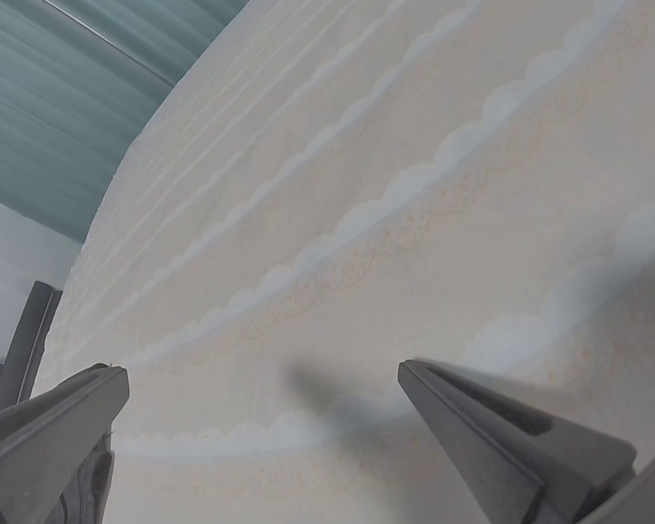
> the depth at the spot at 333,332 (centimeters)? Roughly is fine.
13 cm.
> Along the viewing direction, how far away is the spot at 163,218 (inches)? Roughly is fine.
12 in.
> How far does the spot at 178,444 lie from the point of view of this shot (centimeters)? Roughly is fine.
15 cm.
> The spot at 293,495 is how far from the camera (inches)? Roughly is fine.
4 in.
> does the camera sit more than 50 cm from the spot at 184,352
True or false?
False.
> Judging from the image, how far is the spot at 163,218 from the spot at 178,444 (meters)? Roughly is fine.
0.26 m.
